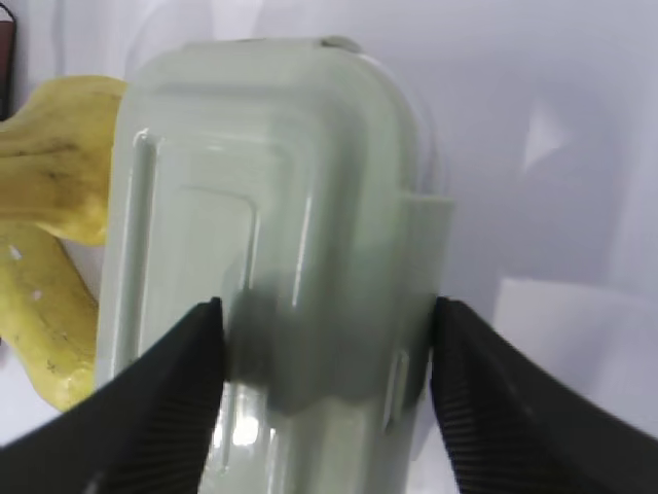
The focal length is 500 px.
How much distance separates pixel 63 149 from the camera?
16.6 cm

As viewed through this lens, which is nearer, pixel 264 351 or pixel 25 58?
pixel 264 351

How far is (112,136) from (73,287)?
0.325 ft

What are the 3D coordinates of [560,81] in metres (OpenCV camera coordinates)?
(0.059, -0.038, 0.130)

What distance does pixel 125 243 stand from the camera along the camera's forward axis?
13.2 cm

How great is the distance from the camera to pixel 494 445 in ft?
0.27

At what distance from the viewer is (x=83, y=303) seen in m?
0.23

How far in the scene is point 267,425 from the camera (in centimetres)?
10.4

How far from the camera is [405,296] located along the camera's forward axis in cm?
10.0

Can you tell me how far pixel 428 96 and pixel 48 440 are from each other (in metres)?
0.13

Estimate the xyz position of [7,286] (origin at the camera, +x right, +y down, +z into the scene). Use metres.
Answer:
(-0.152, 0.027, 0.239)

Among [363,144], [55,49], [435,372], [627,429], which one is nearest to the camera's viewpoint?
[627,429]

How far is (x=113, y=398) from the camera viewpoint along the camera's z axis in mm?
78

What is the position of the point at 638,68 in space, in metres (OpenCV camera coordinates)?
(0.073, -0.038, 0.121)

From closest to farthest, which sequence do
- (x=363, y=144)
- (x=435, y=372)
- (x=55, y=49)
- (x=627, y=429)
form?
(x=627, y=429) → (x=363, y=144) → (x=435, y=372) → (x=55, y=49)

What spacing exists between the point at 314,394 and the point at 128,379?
0.115ft

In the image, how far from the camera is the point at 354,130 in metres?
0.10

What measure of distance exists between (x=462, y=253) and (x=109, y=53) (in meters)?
0.20

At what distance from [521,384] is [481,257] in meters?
0.07

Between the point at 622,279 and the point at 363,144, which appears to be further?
the point at 622,279

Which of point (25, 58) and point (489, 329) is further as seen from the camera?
point (25, 58)

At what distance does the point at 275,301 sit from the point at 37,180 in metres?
0.10

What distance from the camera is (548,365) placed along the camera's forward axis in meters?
0.14
